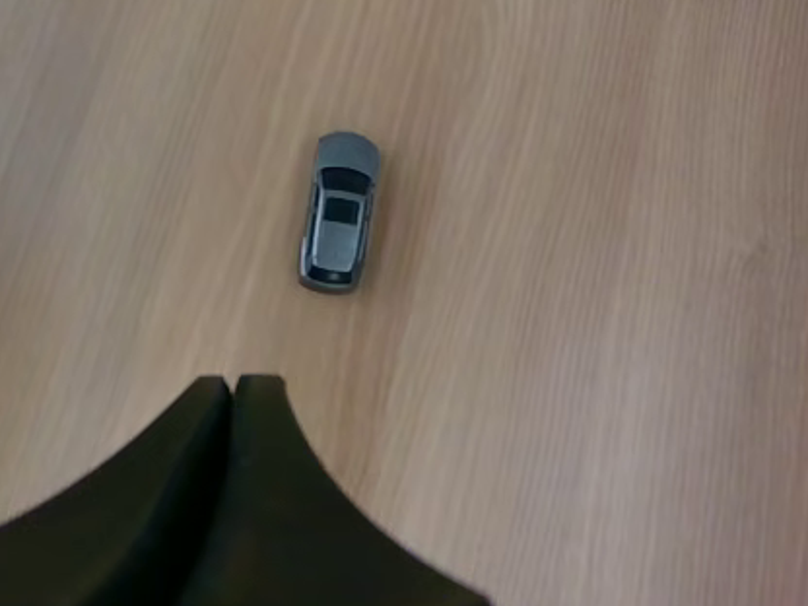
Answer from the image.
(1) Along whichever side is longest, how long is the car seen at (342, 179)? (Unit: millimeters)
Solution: Around 67 millimeters, longest side.
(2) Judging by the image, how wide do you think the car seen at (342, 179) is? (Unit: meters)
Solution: About 0.024 meters, judging by the image.
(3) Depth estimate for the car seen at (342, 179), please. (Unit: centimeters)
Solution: Roughly 30.8 centimeters.
